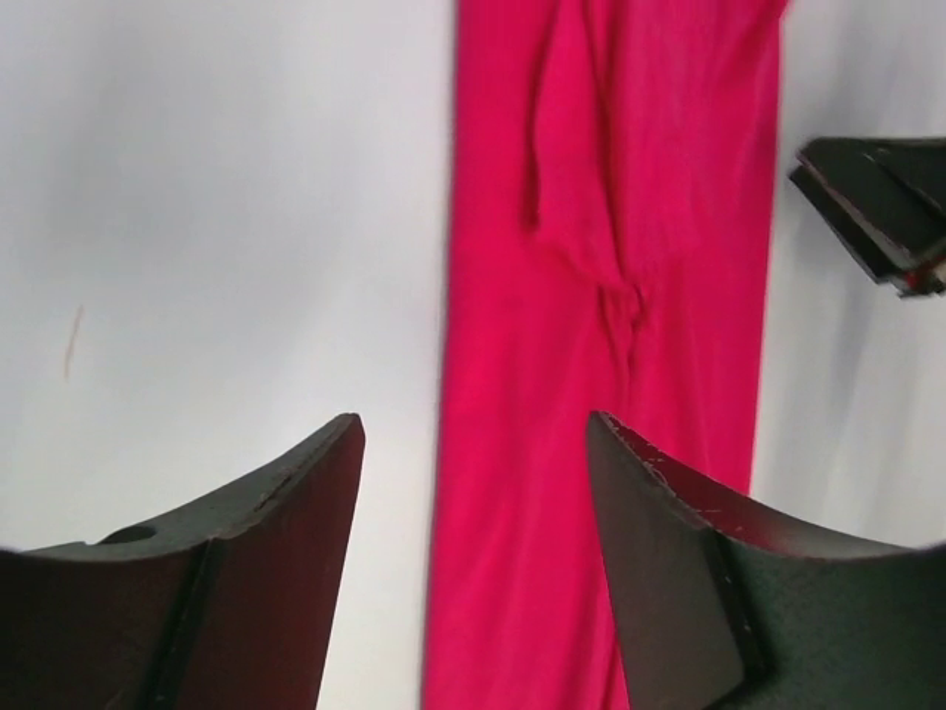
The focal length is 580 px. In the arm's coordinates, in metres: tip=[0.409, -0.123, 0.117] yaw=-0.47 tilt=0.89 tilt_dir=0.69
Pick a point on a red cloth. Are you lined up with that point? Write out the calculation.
Red cloth: pixel (615, 119)
Spot straight below the gripper: (362, 384)
Gap right in the picture ≈ 0.119 m
Gap up in the picture ≈ 0.117 m
Picture right, in the arm's axes = (cos(yaw), sin(yaw)) = (cos(-0.47), sin(-0.47)) = (0.892, -0.453)
Picture up, in the arm's axes = (-sin(yaw), cos(yaw)) = (0.453, 0.892)
Move = gap right * picture right + gap up * picture up = 0.119 * (0.892, -0.453) + 0.117 * (0.453, 0.892) = (0.159, 0.050) m
Goal = tip + move = (0.409, -0.123) + (0.159, 0.050) = (0.568, -0.073) m
Length of the move = sqrt(0.159^2 + 0.050^2) = 0.167 m
Lined up (within 0.02 m)? 0.167 >= 0.02, so no
